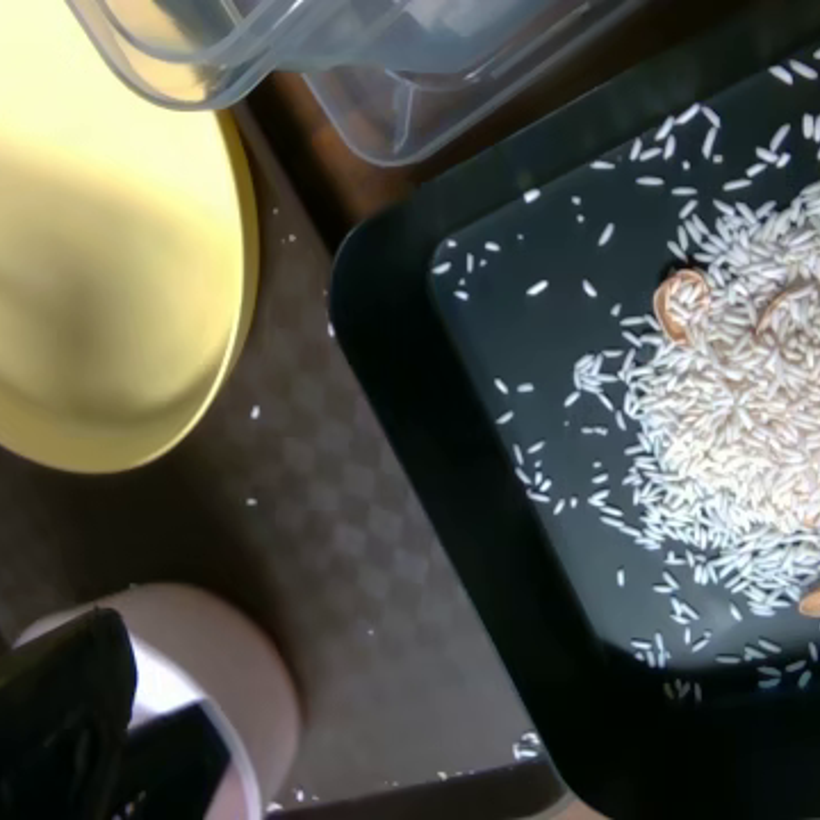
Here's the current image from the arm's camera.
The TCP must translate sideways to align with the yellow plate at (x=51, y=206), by 6 in to the left.
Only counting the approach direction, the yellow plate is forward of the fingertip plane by 8 in.
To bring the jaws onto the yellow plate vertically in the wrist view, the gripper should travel 1 in up.
